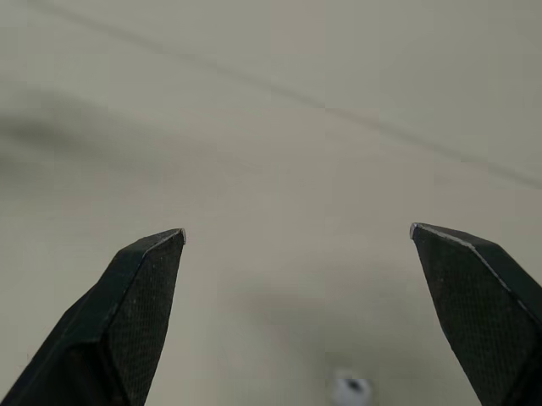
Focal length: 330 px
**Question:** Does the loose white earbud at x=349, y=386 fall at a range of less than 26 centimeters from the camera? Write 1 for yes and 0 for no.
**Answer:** 1

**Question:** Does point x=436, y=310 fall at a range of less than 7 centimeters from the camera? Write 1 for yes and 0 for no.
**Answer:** 0

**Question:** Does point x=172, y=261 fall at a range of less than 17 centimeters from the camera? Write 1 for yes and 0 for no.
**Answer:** 1

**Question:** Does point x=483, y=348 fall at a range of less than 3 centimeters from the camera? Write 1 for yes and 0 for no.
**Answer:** 0

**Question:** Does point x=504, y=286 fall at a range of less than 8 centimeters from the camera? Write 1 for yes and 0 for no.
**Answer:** 1

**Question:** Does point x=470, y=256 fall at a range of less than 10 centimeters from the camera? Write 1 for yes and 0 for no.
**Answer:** 1

